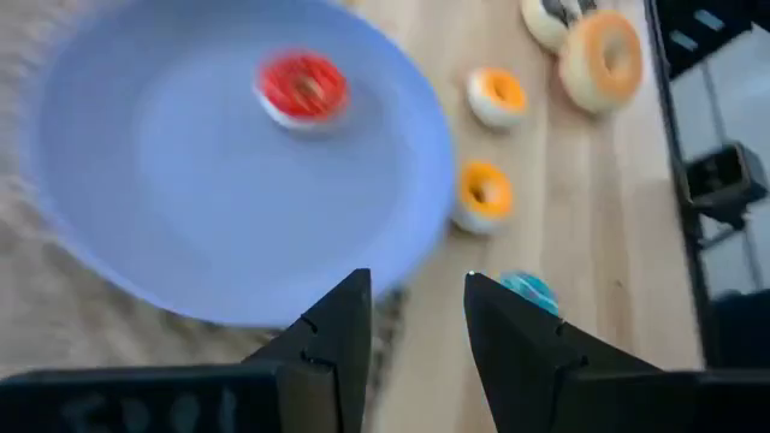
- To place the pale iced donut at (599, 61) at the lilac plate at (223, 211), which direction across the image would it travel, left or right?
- left
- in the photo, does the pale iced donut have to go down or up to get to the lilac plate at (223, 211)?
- down
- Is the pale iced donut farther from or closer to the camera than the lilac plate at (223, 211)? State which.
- farther
